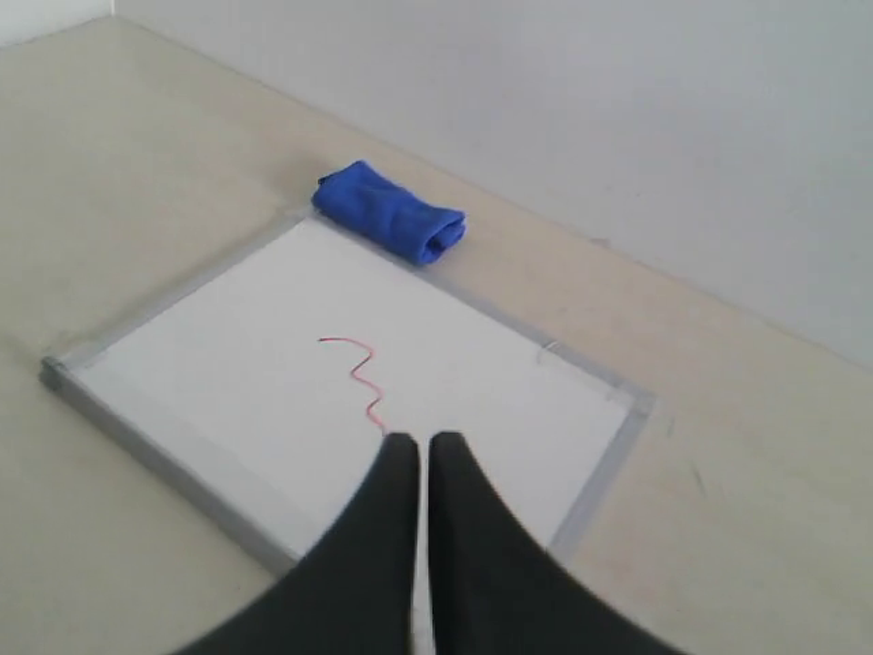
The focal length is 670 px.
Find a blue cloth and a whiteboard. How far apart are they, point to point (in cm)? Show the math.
Blue cloth: pixel (416, 231), depth ≈ 65.9 cm
Whiteboard: pixel (225, 381), depth ≈ 54.0 cm
Difference across the image ≈ 20.0 cm
Depth difference = 65.9 - 54.0 = 11.9 cm
Straight-line distance = sqrt(difference across the image^2 + depth difference^2) = sqrt(20.0^2 + 11.9^2) = 23.3 cm
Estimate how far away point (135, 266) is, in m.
0.626
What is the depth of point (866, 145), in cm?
53.7
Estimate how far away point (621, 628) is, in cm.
6.3
